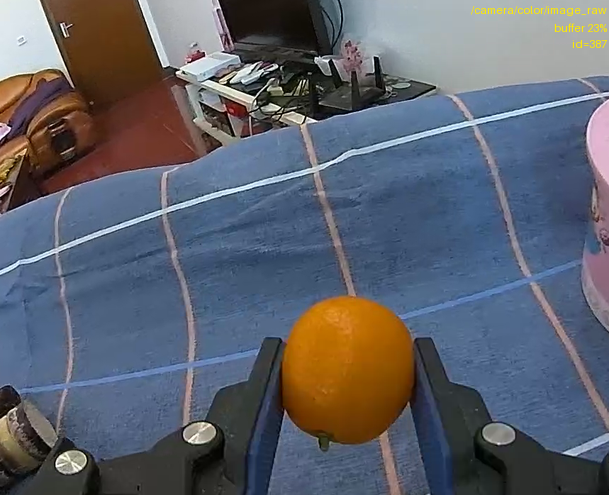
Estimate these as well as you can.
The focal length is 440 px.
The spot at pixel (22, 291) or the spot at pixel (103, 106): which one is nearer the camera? the spot at pixel (22, 291)
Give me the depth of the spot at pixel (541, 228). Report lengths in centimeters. 20.5 centimetres
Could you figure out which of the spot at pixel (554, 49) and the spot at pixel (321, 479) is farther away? the spot at pixel (554, 49)
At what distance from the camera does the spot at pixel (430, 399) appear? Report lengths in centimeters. 8.5 centimetres
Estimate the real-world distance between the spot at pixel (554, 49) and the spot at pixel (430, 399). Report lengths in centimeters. 100.9 centimetres
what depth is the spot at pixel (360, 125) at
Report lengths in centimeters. 23.5 centimetres
